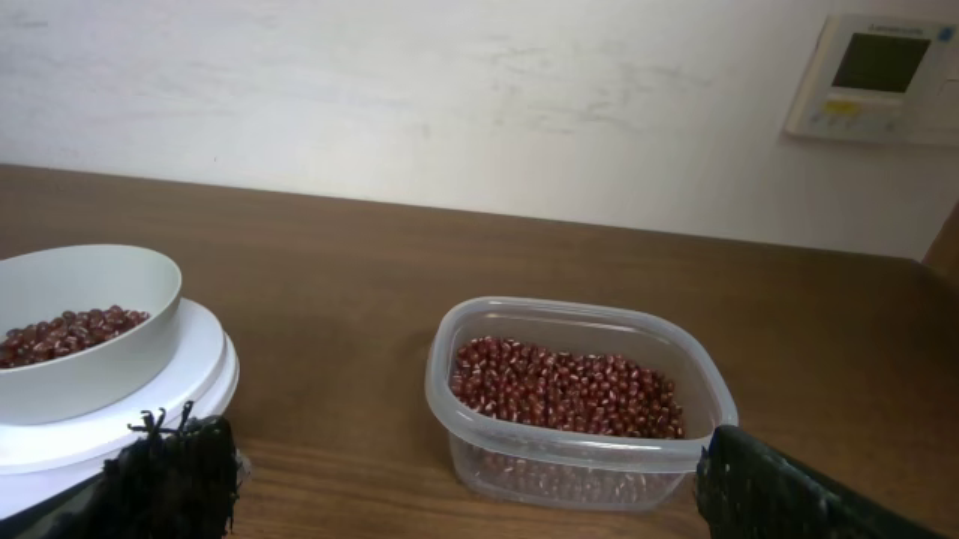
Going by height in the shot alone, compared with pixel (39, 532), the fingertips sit higher.
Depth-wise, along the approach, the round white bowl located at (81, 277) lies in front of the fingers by 0.200 metres.
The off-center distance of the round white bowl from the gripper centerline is 0.249 metres to the left.
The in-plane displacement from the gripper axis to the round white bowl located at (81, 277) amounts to 0.249 metres to the left and 0.060 metres down.
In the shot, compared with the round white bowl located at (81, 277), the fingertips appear lower.
